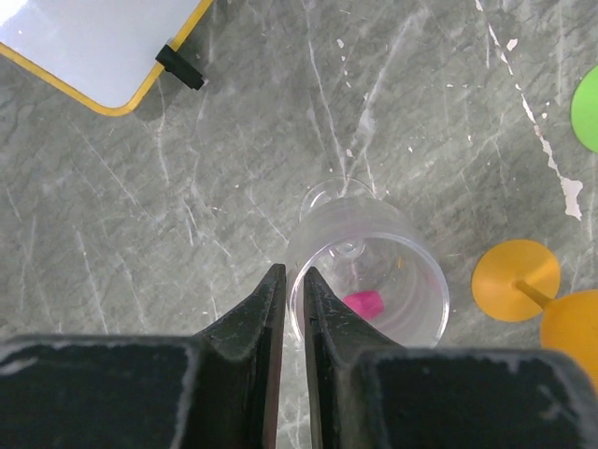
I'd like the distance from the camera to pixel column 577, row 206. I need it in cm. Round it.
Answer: 30 cm
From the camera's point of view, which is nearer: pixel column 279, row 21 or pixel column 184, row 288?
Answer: Pixel column 279, row 21
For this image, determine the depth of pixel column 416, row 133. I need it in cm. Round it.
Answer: 29 cm
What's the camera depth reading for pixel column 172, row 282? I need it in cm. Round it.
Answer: 32 cm
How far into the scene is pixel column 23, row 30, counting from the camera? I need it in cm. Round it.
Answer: 22 cm
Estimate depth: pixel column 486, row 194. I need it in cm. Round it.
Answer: 30 cm
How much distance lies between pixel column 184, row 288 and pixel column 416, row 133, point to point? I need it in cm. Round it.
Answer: 24 cm
